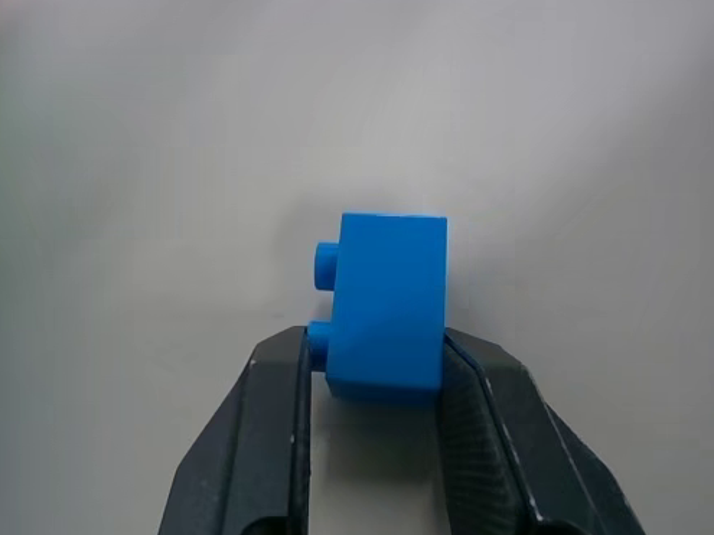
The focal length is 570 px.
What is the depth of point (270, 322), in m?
0.11
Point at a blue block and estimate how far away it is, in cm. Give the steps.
Location: (380, 345)
Opposite edges: (372, 400), (383, 215)
Size in pixels = sqrt((383 - 372)**2 + (400 - 215)**2) = 185 px
Real size ~ 3.0 cm
Distance from the camera = focal length * real size / size in pixels = 570 * 3.0 / 185 = 9.2 cm
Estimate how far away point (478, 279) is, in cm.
10.6
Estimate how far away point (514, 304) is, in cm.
10.4
